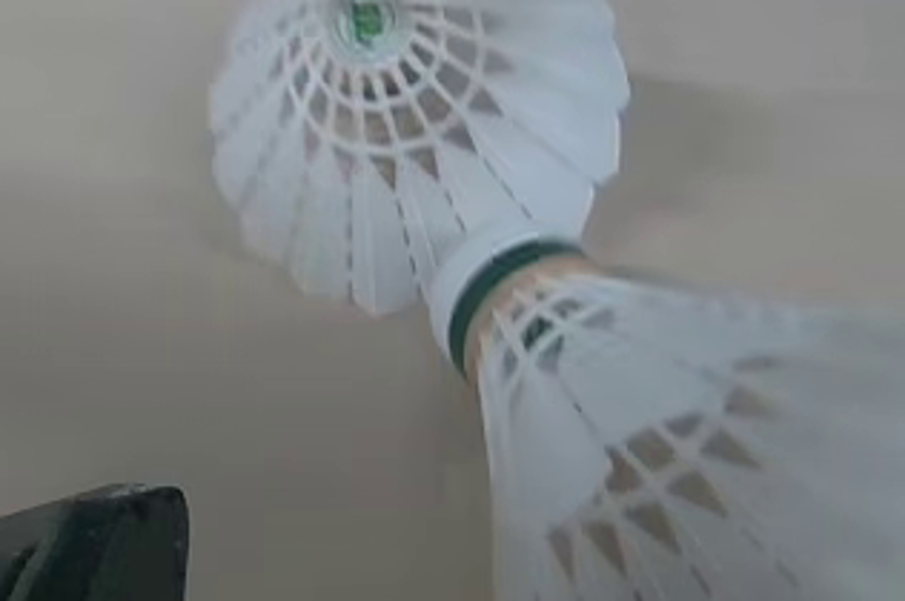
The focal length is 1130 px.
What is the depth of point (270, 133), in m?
0.195
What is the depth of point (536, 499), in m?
0.144
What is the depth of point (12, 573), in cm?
7.2
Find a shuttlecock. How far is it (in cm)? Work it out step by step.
Pixel: (425, 90)
Endpoints: (219, 180), (612, 13)
Size in pixels = √((612 - 219)² + (180 - 13)²) = 427 px
Real size ≈ 7.3 cm
Distance from the camera = focal length · real size / size in pixels = 1130 · 7.3 / 427 = 19.3 cm
